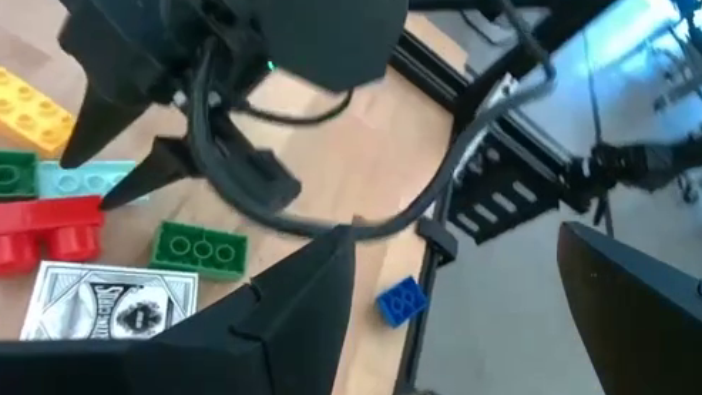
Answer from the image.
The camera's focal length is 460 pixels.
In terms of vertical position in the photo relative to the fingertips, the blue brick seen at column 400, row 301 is further down.
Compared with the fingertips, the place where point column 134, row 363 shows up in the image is lower.
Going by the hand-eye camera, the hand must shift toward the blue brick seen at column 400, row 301 down.
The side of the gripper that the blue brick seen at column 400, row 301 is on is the left.
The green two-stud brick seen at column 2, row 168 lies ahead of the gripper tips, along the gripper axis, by 17 centimeters.
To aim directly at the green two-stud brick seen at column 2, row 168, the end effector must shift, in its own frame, down.
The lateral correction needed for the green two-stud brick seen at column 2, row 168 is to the left.
